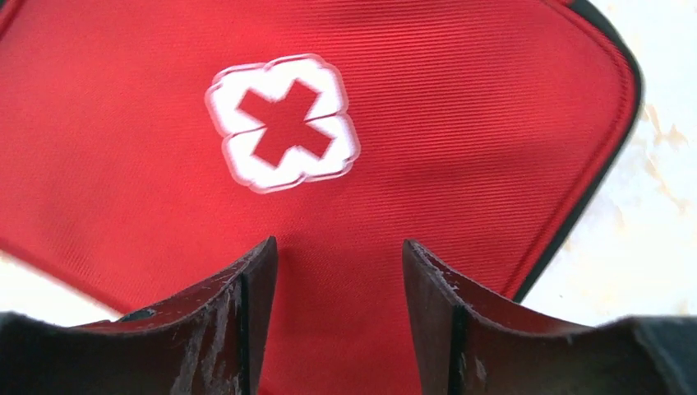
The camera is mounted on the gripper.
the spot at (78, 234) distance from viewpoint - 152 mm
lens-to-spot at (109, 225) distance - 154 mm
lens-to-spot at (333, 177) distance - 158 mm
